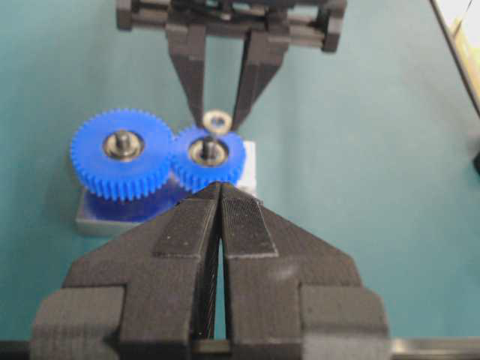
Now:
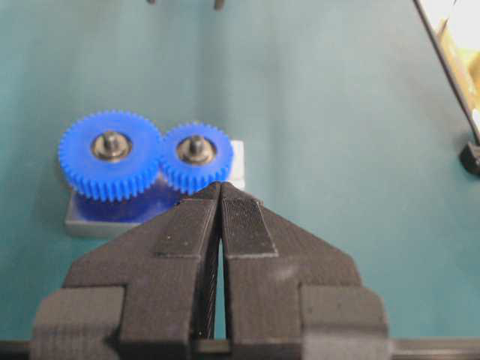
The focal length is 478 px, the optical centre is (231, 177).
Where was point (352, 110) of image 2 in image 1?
[366, 112]
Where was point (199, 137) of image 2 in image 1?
[212, 138]
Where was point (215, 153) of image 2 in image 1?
[227, 153]
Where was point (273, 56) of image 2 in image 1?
[286, 57]
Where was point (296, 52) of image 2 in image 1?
[310, 52]
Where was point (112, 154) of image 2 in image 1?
[124, 153]
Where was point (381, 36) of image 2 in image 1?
[396, 37]
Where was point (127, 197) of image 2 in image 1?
[138, 197]
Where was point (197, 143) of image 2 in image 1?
[209, 143]
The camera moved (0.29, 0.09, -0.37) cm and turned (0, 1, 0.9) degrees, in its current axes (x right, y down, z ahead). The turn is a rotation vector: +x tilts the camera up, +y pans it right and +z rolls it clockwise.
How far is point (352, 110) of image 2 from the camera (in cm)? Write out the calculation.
Match in image 1: (366, 112)
Lens distortion: small
Corrected for the turn = (366, 112) rotated by (0, -1, -0.9) degrees = (356, 110)
Shift in x = 356 - 352 = 4 px, too small to triangulate
Depth: about 53.7 cm
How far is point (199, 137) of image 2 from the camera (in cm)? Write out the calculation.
Match in image 1: (212, 138)
Lens distortion: small
Corrected for the turn = (212, 138) rotated by (0, -1, -0.9) degrees = (203, 138)
Shift in x = 203 - 199 = 4 px, too small to triangulate
Depth: about 39.0 cm
